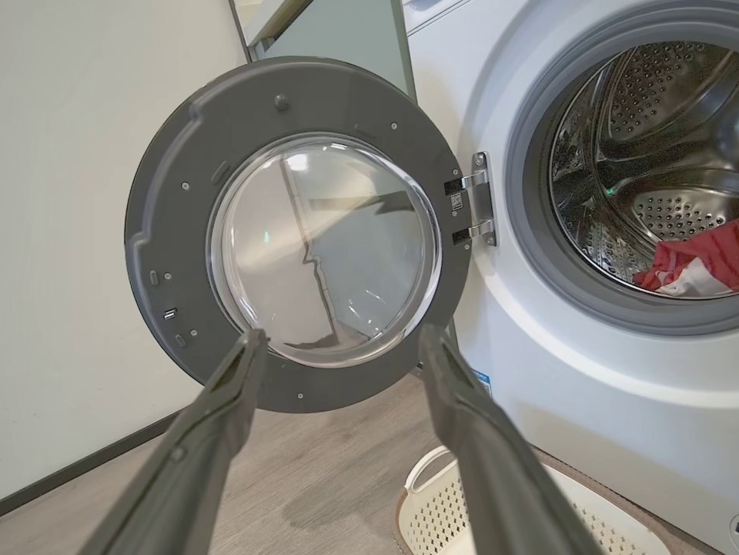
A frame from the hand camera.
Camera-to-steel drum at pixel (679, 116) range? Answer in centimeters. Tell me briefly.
63.9 centimetres or so.
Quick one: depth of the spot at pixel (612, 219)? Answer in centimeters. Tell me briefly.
It's roughly 71.9 centimetres from the lens.
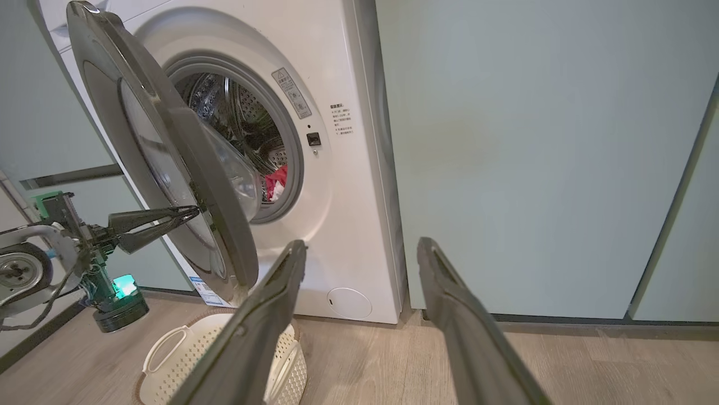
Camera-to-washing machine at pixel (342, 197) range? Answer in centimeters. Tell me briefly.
50.2 centimetres or so.
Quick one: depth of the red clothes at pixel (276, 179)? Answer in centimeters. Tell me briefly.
It's roughly 68.8 centimetres from the lens.
